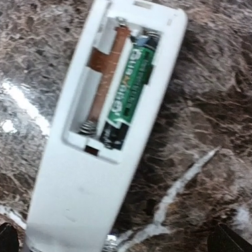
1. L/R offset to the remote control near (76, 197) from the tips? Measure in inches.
0.6 inches to the left
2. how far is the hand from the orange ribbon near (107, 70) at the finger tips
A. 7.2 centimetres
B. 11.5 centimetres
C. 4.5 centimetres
A
